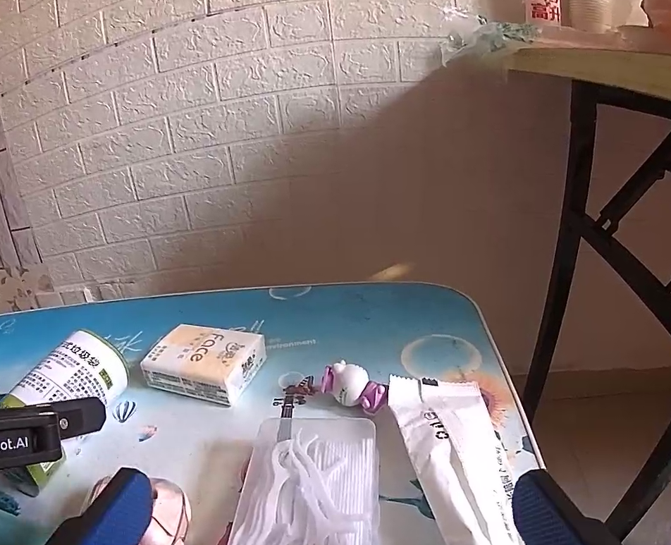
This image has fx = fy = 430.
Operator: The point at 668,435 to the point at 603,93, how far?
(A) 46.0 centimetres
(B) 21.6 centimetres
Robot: (A)
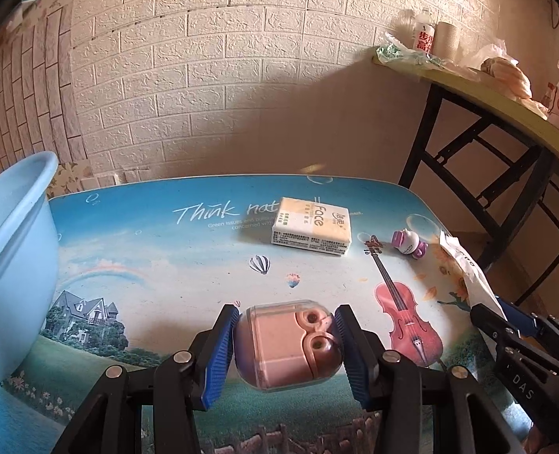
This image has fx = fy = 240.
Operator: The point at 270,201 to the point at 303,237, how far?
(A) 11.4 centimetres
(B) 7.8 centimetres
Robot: (B)
